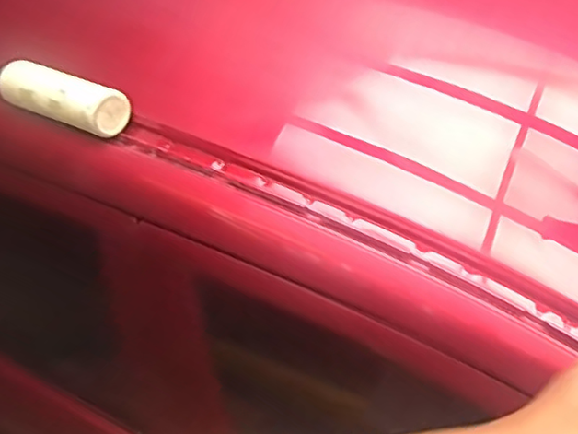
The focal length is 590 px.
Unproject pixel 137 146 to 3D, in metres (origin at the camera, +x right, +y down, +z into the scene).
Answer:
(-0.169, -0.083, 0.728)

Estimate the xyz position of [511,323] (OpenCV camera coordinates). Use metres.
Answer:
(0.208, 0.102, 0.535)

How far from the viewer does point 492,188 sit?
1280 mm

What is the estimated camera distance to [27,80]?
74.2cm

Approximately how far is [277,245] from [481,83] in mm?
950

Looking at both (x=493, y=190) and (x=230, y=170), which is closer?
(x=230, y=170)

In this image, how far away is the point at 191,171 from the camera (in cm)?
68.2

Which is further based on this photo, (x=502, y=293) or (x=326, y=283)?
(x=326, y=283)

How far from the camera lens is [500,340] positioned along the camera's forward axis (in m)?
0.536

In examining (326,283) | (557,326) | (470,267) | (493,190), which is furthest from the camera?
(493,190)

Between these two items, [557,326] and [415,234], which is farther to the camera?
[415,234]

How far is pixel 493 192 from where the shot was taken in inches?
50.27

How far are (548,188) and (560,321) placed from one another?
0.850 metres

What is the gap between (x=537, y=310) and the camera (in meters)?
0.530

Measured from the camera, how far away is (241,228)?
661 mm

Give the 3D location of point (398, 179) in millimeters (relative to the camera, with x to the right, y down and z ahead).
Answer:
(246, -83, 1295)

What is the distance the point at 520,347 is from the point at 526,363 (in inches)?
0.58

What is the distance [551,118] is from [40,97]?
1118 millimetres

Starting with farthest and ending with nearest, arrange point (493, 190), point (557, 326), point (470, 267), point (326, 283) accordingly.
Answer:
point (493, 190), point (326, 283), point (470, 267), point (557, 326)

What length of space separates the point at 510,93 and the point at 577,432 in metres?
1.189

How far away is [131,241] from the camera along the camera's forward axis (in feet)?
2.455

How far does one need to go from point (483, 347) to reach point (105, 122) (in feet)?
1.569

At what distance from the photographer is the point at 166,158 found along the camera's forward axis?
70.7 cm
